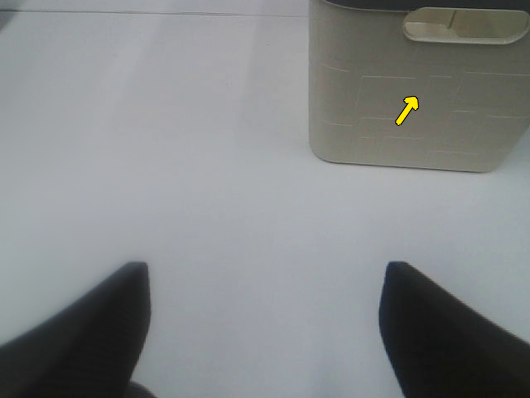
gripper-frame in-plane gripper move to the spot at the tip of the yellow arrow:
Right by 14.6 centimeters, up by 0.7 centimeters.
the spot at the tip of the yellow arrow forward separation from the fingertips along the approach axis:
28.9 centimeters.
